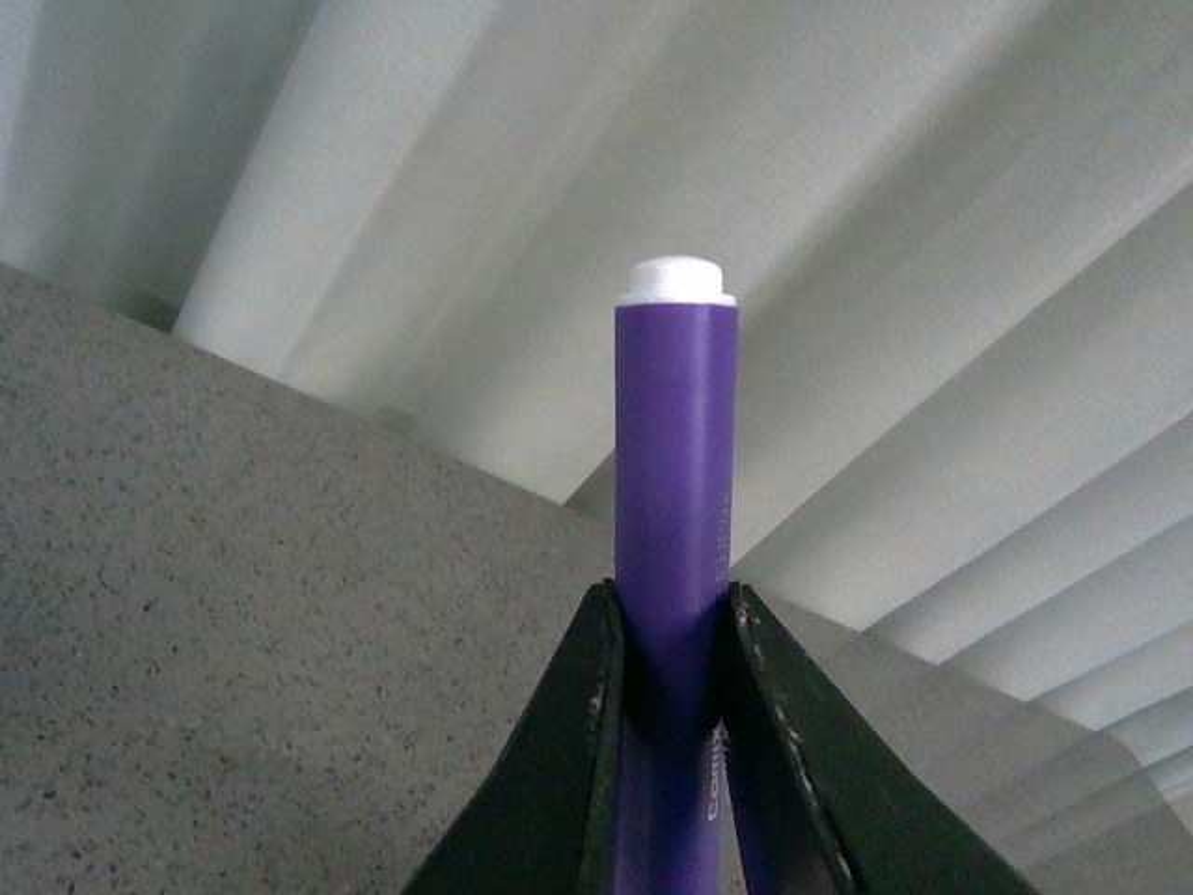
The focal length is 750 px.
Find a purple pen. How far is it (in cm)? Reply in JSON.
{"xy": [677, 325], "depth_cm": 8.8}
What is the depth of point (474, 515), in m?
0.41
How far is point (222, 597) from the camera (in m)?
0.28
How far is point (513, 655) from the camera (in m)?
0.35
